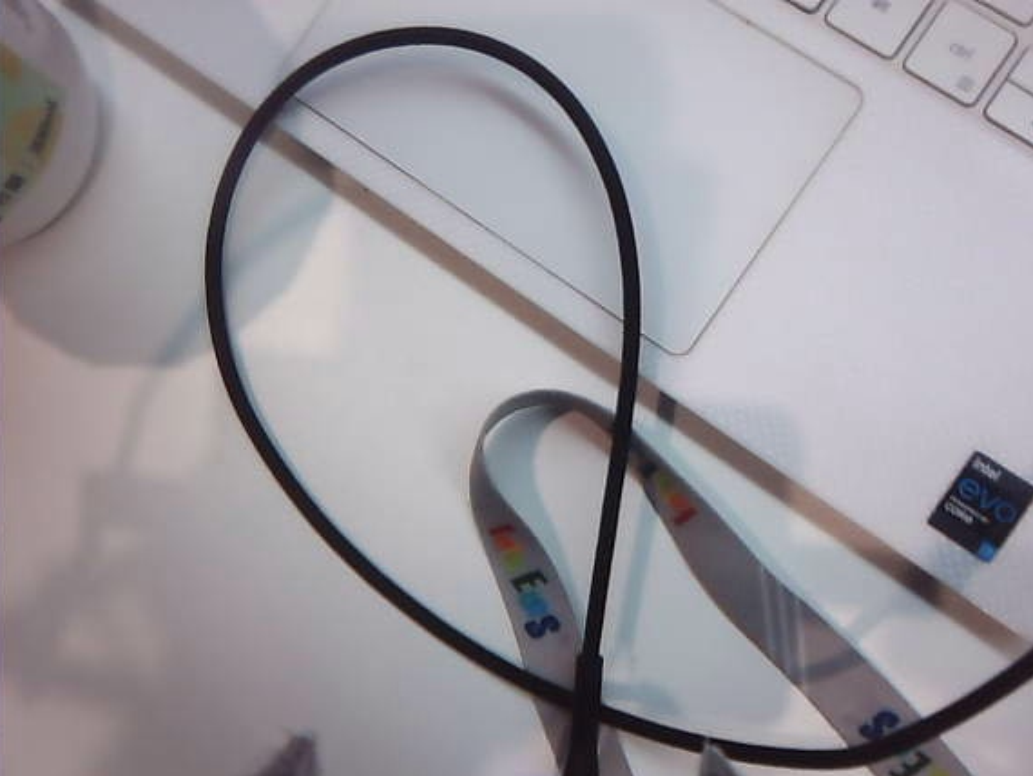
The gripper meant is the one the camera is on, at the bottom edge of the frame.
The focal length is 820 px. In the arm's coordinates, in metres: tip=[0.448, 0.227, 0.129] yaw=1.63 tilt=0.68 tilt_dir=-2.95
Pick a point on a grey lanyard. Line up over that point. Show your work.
Grey lanyard: at (519, 579)
Spot straight below the gripper: (586, 655)
Error right in the picture ≈ -0.015 m
Error up in the picture ≈ 0.015 m
Picture right, in the arm's axes = (cos(yaw), sin(yaw)) = (cos(1.63), sin(1.63)) = (-0.059, 0.998)
Picture up, in the arm's axes = (-sin(yaw), cos(yaw)) = (-0.998, -0.059)
Move = error right × picture right + error up × picture up = -0.015 × (-0.059, 0.998) + 0.015 × (-0.998, -0.059) = (-0.014, -0.016) m
Target = tip + move = (0.448, 0.227) + (-0.014, -0.016) = (0.434, 0.211) m
Length of the move = √((-0.014)² + (-0.016)²) = 0.021 m
Lined up before the move (within 0.02 m)? 0.021 ≥ 0.02, so no
